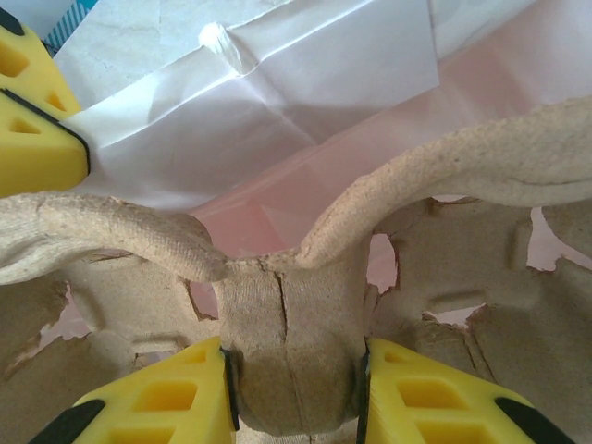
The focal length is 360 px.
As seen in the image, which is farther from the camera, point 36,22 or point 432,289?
point 36,22

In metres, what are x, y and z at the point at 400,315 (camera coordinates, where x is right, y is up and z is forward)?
(0.031, -0.026, 0.103)

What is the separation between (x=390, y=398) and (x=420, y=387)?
0.011m

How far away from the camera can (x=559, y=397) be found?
0.094 meters

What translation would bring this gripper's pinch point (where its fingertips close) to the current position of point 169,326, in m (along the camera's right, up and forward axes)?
(-0.036, 0.006, 0.010)

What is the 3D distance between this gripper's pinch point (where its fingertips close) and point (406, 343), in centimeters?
3.3

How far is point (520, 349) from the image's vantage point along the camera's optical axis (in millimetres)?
99

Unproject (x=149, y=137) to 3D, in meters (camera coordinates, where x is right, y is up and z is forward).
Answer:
(-0.039, 0.024, 0.099)

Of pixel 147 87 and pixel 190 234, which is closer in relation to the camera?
pixel 190 234

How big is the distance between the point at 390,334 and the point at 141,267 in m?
0.070

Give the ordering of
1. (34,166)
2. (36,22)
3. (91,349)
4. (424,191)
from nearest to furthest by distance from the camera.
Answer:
(424,191), (34,166), (91,349), (36,22)

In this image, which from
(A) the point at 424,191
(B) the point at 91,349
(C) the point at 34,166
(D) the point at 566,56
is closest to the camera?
(A) the point at 424,191

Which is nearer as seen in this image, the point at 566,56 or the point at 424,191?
the point at 424,191

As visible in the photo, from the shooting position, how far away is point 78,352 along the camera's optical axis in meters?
0.111

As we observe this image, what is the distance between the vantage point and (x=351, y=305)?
0.244 ft

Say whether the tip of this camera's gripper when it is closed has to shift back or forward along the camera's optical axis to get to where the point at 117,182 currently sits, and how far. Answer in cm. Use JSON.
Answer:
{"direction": "forward", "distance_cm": 2.0}

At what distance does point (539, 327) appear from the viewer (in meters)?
0.099

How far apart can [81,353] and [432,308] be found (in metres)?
0.106

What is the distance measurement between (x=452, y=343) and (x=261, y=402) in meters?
0.059

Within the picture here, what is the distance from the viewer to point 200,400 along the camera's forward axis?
0.206 ft

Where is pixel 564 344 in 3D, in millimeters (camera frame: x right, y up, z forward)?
(72, -32, 95)

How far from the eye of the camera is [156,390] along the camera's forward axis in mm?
69

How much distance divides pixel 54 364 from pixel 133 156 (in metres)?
0.067

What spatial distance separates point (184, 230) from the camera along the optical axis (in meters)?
0.070

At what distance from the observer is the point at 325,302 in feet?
0.237

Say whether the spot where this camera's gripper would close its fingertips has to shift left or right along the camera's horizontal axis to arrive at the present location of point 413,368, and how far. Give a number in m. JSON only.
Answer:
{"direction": "right", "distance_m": 0.023}

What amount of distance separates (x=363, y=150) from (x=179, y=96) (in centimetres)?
27.0
